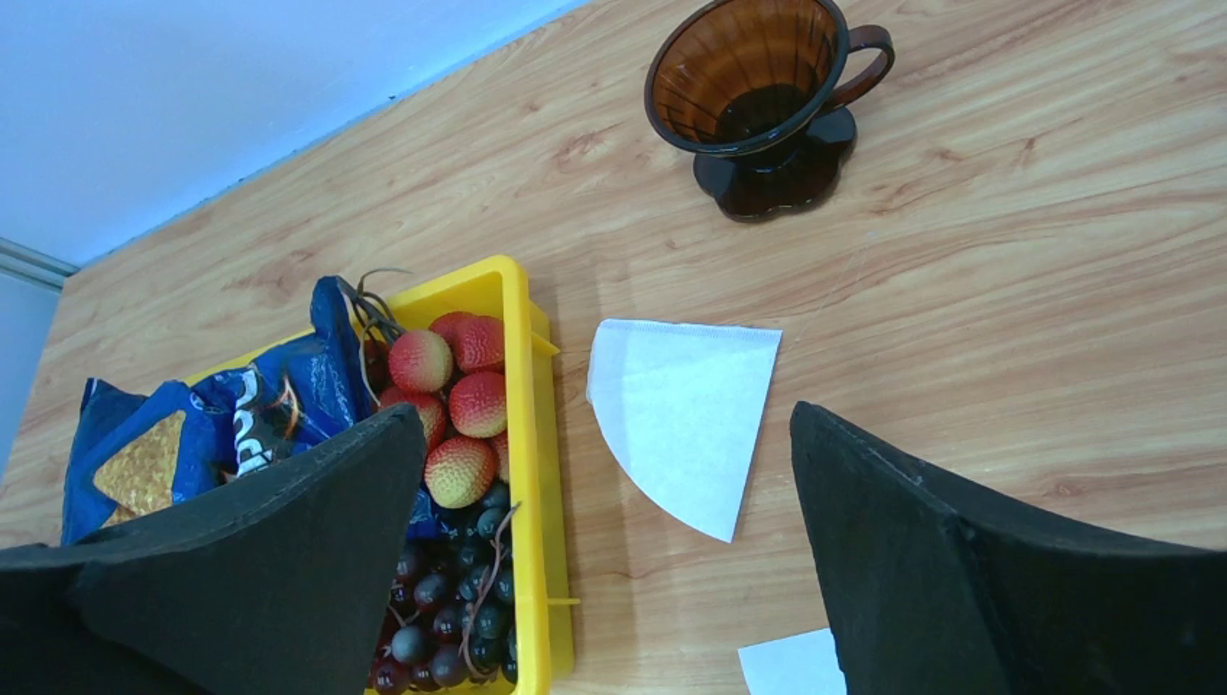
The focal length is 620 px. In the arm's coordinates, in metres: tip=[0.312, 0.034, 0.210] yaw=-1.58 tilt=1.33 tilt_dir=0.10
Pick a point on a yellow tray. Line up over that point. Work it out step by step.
Yellow tray: at (483, 288)
Going straight down, the gripper lands at: (769, 527)
Error right in the image ≈ -0.147 m
Error up in the image ≈ 0.146 m
Image right, in the arm's axes = (cos(yaw), sin(yaw)) = (cos(-1.58), sin(-1.58)) = (-0.009, -1.000)
Image up, in the arm's axes = (-sin(yaw), cos(yaw)) = (1.000, -0.009)
Move = error right * image right + error up * image up = -0.147 * (-0.009, -1.000) + 0.146 * (1.000, -0.009) = (0.147, 0.146) m
Target = tip + move = (0.312, 0.034) + (0.147, 0.146) = (0.459, 0.180) m
Distance to move = sqrt(0.147^2 + 0.146^2) = 0.207 m
Lined up already (within 0.02 m)? 0.207 >= 0.02, so no
